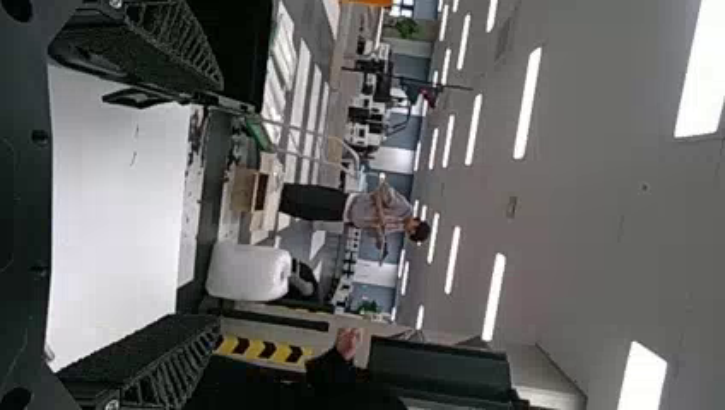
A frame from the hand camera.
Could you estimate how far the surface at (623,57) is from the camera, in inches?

About 106.4 inches.

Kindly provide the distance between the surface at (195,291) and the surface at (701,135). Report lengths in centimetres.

About 304.8 centimetres.

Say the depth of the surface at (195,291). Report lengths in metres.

About 2.455 metres.

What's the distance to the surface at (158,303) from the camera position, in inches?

About 24.2 inches.

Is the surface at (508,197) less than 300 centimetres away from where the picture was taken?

No.

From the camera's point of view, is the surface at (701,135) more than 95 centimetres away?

Yes.

